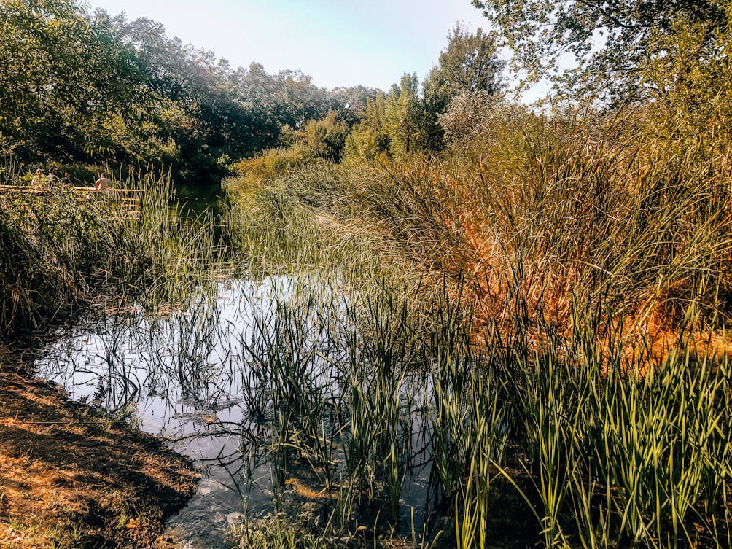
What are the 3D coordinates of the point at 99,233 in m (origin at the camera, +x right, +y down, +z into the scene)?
(-2.68, -0.41, 4.16)

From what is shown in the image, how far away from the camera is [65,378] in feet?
9.55

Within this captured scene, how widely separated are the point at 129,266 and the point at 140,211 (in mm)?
962

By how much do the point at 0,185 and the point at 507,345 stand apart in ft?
13.6

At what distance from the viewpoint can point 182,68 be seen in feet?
90.1

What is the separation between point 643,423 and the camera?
4.76 ft

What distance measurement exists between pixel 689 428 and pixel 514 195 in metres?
2.49

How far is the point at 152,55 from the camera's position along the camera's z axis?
1000 inches

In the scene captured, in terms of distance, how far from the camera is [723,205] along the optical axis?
270 cm

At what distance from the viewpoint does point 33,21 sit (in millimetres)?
3869

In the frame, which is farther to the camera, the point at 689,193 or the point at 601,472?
the point at 689,193

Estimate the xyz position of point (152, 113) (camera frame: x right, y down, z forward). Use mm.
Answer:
(-4676, -3521, 9062)

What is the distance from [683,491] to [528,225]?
76.0 inches

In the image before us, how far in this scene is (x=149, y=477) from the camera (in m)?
1.94

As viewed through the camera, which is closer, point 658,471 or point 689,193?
point 658,471

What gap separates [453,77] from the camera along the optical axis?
3039 cm

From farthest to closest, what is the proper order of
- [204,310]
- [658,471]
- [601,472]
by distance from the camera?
[204,310] > [601,472] > [658,471]

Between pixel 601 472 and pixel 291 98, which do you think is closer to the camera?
pixel 601 472

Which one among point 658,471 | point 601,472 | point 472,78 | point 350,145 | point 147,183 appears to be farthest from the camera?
point 472,78

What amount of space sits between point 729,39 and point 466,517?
468cm

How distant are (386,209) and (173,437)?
380 cm

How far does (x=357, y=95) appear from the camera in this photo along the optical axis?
65750 millimetres

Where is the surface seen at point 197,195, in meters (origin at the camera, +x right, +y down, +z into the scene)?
(-7.58, -3.58, 18.70)
